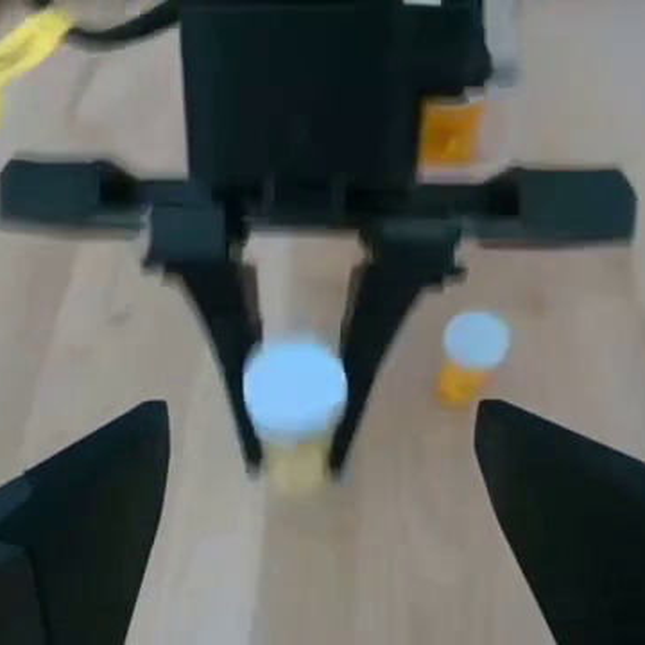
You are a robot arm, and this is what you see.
Q1. How much left-right adjustment before the fingers are lined up with the white cap at pixel column 294, row 369? Measure in cm.
A1. left by 0.5

Q2. Given the gripper's current pointing direction, how far ahead of the fingertips is the white cap at pixel column 294, row 369? Measure in cm. Digits only.
A2. 3.7

